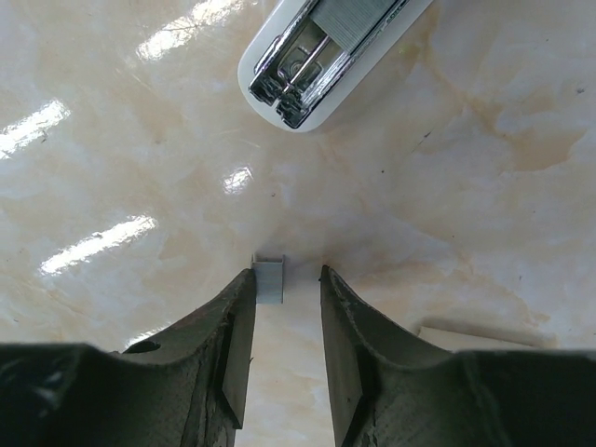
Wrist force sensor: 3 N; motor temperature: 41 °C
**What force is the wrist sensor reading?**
The wrist force sensor reads 3 N.

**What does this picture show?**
Two black gripper fingers are over a shiny marbled surface, next to a small silvery-grey block, with part of a white and metal device at the top.

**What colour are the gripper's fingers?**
Black

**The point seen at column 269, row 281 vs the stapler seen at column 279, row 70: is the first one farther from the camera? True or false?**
True

